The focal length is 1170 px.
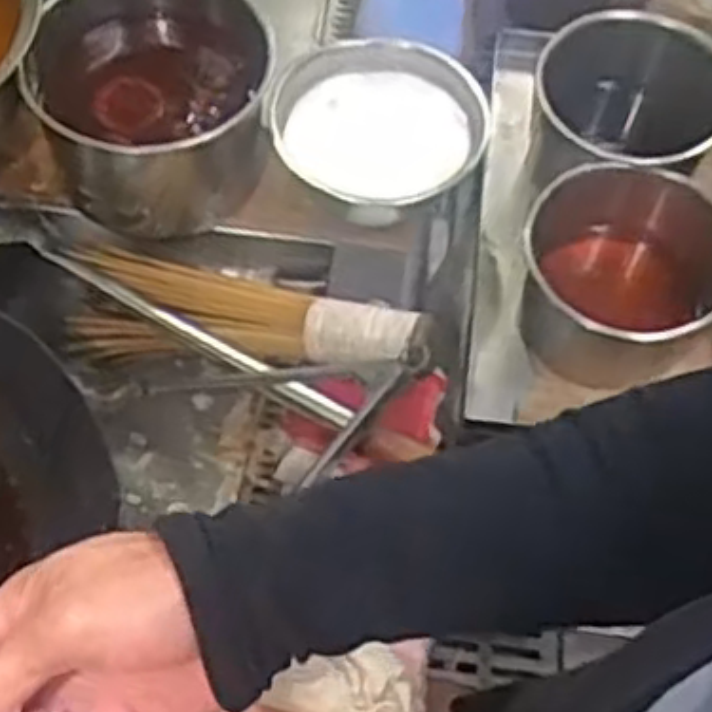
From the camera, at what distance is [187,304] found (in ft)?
2.927

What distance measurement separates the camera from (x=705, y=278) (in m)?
0.917

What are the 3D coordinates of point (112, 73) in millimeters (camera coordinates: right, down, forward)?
(-194, -226, 925)

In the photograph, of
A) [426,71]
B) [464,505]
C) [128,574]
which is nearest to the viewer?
[128,574]

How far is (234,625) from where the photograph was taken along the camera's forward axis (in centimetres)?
44.0

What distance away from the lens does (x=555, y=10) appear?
1872 millimetres

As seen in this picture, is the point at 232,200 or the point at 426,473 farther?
the point at 232,200

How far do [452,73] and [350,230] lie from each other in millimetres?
151

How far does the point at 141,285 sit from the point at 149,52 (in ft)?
0.664

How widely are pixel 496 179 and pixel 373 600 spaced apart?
2.156ft

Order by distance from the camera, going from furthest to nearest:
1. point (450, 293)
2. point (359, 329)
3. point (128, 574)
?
1. point (450, 293)
2. point (359, 329)
3. point (128, 574)

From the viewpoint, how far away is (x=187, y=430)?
93.1 cm

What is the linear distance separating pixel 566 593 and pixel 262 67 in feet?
2.036

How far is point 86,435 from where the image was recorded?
75.6cm

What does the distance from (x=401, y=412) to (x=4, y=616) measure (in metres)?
0.471

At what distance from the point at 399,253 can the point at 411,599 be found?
1.751 ft

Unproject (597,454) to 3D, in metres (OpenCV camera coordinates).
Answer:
(0.095, 0.039, 0.469)

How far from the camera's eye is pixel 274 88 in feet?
3.006

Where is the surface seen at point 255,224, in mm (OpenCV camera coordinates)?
(-84, -109, 972)

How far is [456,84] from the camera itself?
942 millimetres

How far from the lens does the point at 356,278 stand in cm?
99.7

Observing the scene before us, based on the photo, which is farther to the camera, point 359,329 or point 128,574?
point 359,329

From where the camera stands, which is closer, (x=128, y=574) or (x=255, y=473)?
(x=128, y=574)
